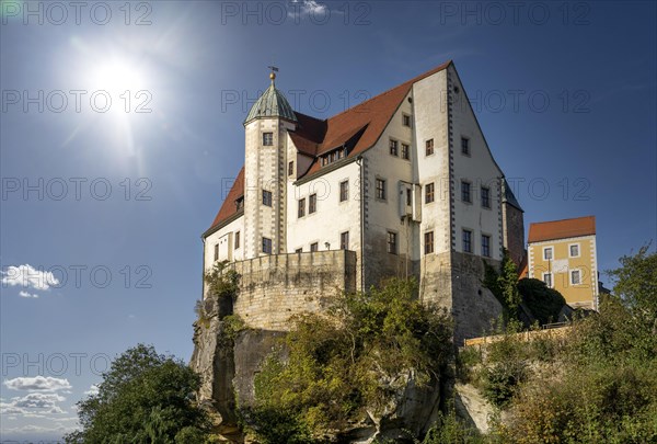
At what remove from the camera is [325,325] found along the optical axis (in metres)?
44.1

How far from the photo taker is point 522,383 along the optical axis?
40.1 meters

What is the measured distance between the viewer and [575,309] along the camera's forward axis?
58.7 metres

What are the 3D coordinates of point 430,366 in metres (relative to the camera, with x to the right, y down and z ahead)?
(4.65, 6.56, 42.41)

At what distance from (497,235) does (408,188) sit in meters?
5.27

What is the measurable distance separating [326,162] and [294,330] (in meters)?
10.5

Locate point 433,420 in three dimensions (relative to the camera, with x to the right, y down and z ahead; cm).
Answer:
(471, 892, 4203)

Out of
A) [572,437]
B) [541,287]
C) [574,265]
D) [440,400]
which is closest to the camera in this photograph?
[572,437]

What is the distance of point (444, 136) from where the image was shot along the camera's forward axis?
48594mm

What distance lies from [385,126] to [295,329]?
11.9 metres

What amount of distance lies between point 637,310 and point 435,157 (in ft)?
45.9

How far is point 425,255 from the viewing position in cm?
4759

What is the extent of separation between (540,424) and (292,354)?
1276cm

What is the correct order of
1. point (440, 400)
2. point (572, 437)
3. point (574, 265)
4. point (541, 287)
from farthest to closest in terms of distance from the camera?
1. point (574, 265)
2. point (541, 287)
3. point (440, 400)
4. point (572, 437)

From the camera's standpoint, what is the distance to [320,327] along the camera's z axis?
4394 centimetres

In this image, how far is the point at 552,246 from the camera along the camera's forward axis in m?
71.7

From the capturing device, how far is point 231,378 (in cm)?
4591

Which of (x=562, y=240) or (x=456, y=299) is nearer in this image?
(x=456, y=299)

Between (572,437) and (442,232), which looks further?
(442,232)

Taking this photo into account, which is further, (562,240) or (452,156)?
(562,240)

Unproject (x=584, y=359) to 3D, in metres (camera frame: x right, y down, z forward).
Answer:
(10.65, 5.70, 38.91)

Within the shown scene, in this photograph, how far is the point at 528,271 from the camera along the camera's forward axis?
239 ft

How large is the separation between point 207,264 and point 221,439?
59.6 feet
